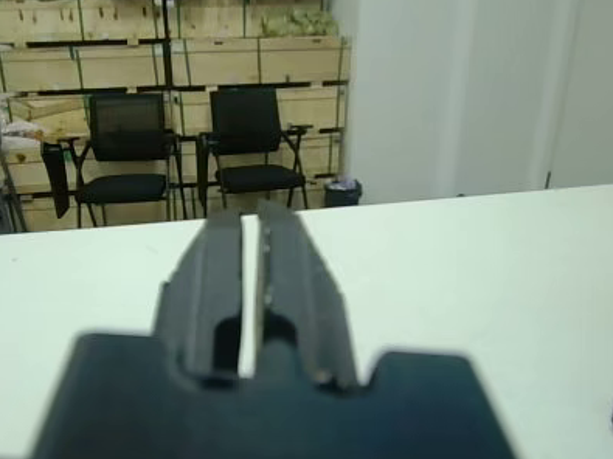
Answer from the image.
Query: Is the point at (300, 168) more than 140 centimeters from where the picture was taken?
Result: Yes
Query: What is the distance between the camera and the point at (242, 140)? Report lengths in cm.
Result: 290.0 centimeters
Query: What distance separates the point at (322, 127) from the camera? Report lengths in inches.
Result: 132.9 inches
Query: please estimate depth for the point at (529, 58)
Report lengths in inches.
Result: 117.0 inches
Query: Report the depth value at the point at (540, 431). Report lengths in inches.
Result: 11.3 inches
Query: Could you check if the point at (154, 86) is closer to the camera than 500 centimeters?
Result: Yes
